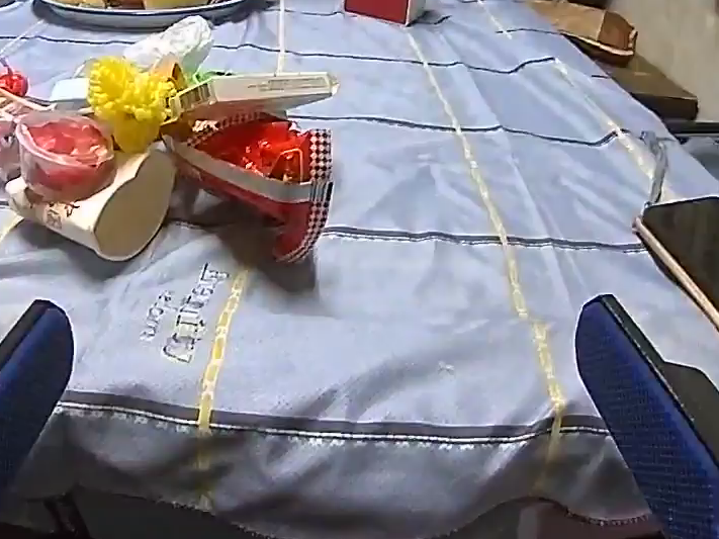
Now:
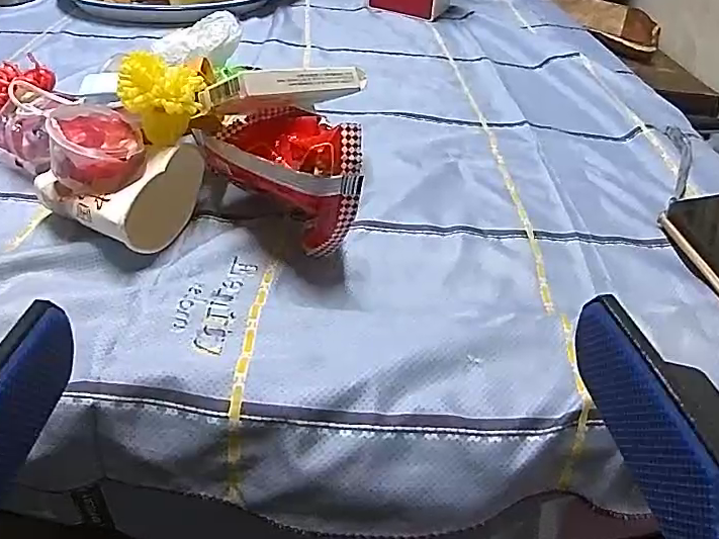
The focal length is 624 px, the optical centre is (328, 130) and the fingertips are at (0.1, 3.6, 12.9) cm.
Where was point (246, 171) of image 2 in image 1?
[216, 177]
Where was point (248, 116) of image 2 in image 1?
[218, 122]
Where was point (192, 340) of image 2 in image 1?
[162, 348]
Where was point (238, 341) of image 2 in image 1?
[207, 348]
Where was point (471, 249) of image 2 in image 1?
[444, 255]
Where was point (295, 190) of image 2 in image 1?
[265, 197]
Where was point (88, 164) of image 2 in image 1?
[58, 170]
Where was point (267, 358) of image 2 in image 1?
[237, 365]
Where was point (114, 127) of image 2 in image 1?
[85, 134]
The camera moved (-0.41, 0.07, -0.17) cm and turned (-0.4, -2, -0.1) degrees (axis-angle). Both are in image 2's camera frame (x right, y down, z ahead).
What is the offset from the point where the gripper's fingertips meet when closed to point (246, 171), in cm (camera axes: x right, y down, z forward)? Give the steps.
In image 1: (216, 177)
Lens distortion: small
With the camera's turn undone = (216, 177) rotated by (0.4, 2, 0.1) degrees = (238, 172)
Shift in x = 238 - 246 = -8 px, too small to triangulate
Depth ≈ 33.9 cm
Right of the camera = (x - centre x) × depth / focal length = (246 - 328) × 33.9 / 624 = -4.5 cm
Down from the camera = (y - centre y) × depth / focal length = (171 - 130) × 33.9 / 624 = 2.2 cm
Offset = (right, down, depth) - fingertips = (-4.5, 2.2, 33.9) - (0.1, 3.6, 12.9) = (-4.6, -1.4, 21.0) cm
Between the fingers? no
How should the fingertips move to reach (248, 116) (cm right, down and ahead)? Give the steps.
In image 1: (218, 122)
Lens distortion: small
With the camera's turn undone = (218, 122) rotated by (0.4, 2, 0.1) degrees = (240, 118)
Shift in x = 240 - 248 = -8 px, too small to triangulate
Depth ≈ 37.7 cm
Right of the camera = (x - centre x) × depth / focal length = (248 - 328) × 37.7 / 624 = -4.8 cm
Down from the camera = (y - centre y) × depth / focal length = (116 - 130) × 37.7 / 624 = -0.8 cm
Offset = (right, down, depth) - fingertips = (-4.8, -0.8, 37.7) - (0.1, 3.6, 12.9) = (-4.9, -4.4, 24.8) cm
Between the fingers? no
